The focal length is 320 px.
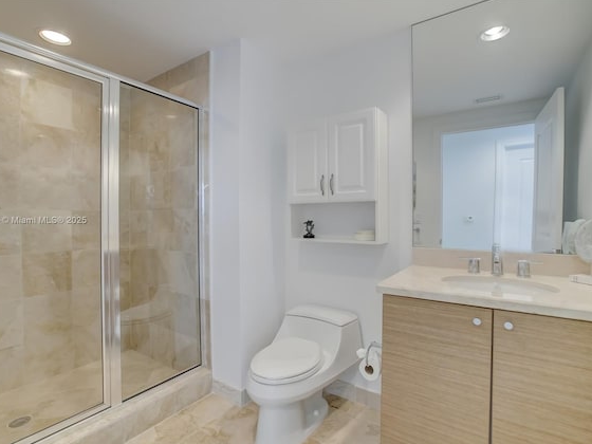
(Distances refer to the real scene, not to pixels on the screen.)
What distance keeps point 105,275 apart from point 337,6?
1960mm

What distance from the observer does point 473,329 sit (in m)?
1.17

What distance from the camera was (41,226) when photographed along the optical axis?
210 centimetres

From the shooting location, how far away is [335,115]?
1.99 m

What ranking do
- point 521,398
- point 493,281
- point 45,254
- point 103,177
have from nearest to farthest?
1. point 521,398
2. point 493,281
3. point 103,177
4. point 45,254

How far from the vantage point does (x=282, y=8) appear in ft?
5.64

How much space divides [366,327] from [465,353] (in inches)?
35.8

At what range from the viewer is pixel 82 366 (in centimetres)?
215

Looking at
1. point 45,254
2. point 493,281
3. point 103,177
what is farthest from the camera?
point 45,254

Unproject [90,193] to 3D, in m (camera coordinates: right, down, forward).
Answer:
(-1.37, -0.19, 2.10)

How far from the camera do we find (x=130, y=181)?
2.03 metres

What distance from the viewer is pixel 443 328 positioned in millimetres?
1221

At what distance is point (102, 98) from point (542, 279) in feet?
8.11

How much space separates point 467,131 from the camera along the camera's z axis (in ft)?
5.82

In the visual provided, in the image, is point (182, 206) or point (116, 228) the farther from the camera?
point (182, 206)

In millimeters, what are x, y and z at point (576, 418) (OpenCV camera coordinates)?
(865, 605, 1006)

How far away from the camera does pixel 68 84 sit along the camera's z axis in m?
1.90

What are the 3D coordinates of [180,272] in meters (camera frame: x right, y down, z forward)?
(-0.84, 0.36, 2.30)

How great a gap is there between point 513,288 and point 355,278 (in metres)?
0.86

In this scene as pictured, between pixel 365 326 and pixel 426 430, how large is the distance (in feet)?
2.69

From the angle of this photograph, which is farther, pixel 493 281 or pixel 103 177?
pixel 103 177

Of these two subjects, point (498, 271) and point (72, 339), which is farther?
point (72, 339)

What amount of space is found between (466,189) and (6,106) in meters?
2.76
